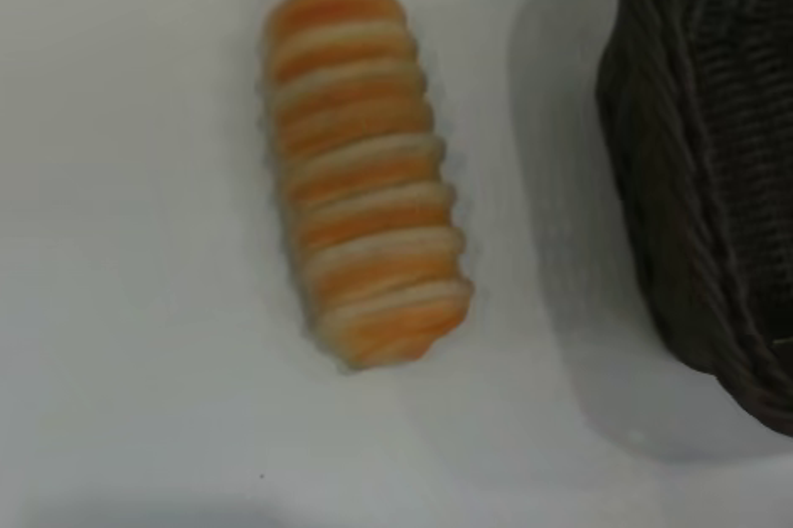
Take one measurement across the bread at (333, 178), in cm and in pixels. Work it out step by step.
Real span: about 6.5 cm
Edges: (275, 191), (443, 156)
Span in the image = sqrt((443 - 275)^2 + (191 - 156)^2) = 172 px
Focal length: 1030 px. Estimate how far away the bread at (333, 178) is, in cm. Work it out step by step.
Distance = focal length * real span / span in the image = 1030 * 6.5 / 172 = 38.9 cm
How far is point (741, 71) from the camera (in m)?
0.43
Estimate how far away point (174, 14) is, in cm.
42.5
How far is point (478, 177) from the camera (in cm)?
42.3
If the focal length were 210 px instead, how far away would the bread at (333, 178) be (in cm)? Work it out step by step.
Distance = focal length * real span / span in the image = 210 * 6.5 / 172 = 7.9 cm
